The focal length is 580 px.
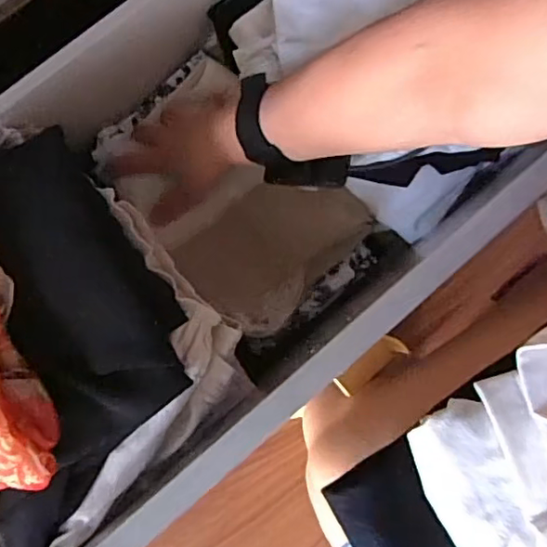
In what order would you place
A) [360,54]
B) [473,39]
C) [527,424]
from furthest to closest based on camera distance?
[360,54] → [473,39] → [527,424]

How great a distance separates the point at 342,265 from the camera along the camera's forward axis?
555mm

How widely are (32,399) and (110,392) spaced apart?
0.157 feet

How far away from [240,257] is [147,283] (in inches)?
6.87

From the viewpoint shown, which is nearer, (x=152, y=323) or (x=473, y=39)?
(x=473, y=39)

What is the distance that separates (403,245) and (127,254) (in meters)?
0.30

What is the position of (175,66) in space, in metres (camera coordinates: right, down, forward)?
(-0.100, -0.211, 0.574)

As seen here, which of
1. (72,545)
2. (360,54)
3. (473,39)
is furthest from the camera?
(72,545)

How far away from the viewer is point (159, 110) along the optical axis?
576mm

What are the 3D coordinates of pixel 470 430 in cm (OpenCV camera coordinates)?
(8.4, 6.8, 26.3)

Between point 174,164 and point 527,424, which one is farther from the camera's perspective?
point 174,164

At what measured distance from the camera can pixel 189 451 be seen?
42.8 centimetres

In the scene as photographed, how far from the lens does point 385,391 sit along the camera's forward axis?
365mm

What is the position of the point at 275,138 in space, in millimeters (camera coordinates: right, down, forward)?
(0, -96, 408)

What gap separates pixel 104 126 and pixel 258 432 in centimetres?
36.6

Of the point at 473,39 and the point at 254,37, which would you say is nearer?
the point at 473,39

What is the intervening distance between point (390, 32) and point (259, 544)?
60.1 cm

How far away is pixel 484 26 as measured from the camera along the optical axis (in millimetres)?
282

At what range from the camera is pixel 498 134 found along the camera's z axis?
0.33 metres

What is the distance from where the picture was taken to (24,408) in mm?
344

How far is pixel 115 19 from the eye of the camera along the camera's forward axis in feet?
1.52

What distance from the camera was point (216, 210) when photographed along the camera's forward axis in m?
0.53

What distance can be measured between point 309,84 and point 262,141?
0.216 feet
